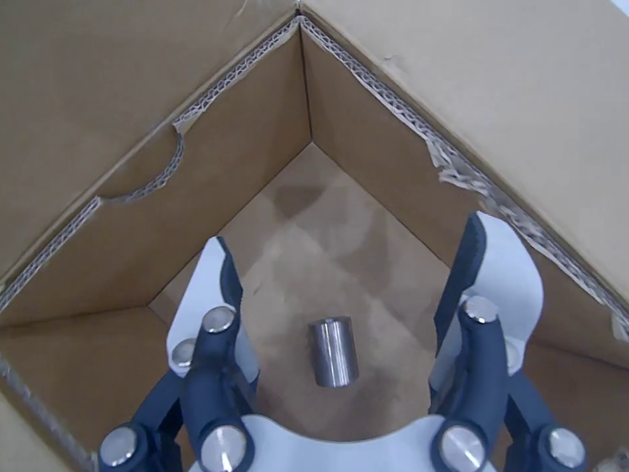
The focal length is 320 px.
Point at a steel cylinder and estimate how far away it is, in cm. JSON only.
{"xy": [334, 352], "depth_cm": 25.5}
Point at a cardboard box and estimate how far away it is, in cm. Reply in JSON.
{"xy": [243, 167], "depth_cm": 24.4}
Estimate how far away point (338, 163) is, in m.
0.314
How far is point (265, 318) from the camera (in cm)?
28.8
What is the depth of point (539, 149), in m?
0.167
